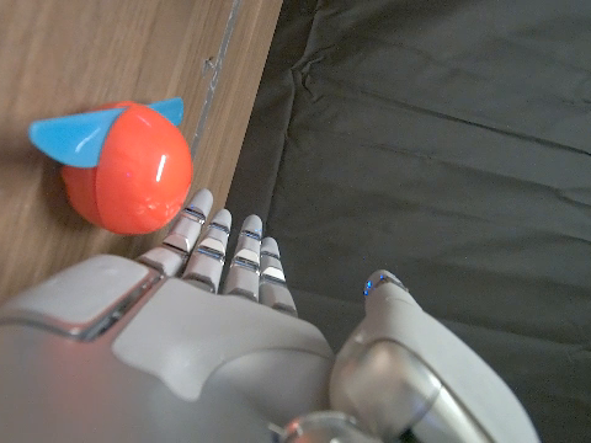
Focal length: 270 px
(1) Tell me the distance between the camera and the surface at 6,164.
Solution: about 8.2 cm
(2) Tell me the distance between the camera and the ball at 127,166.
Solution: about 10.0 cm
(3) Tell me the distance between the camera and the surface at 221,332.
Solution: about 6.4 cm
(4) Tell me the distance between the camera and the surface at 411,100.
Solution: about 59.5 cm
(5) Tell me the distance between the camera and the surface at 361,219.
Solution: about 57.1 cm
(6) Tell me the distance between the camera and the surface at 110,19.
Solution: about 11.5 cm
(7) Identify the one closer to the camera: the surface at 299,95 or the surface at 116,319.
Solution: the surface at 116,319
